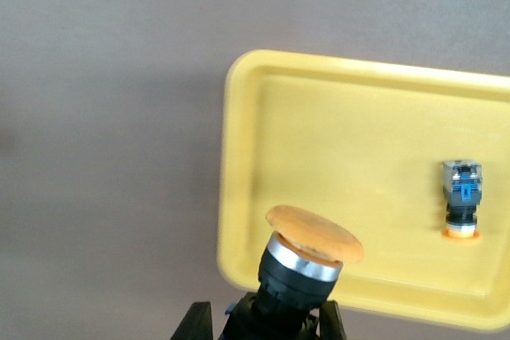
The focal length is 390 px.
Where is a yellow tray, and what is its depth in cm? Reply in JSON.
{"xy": [345, 140], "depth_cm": 40.2}
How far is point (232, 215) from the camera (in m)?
0.424
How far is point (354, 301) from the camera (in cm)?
43.1
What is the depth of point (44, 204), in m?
0.491
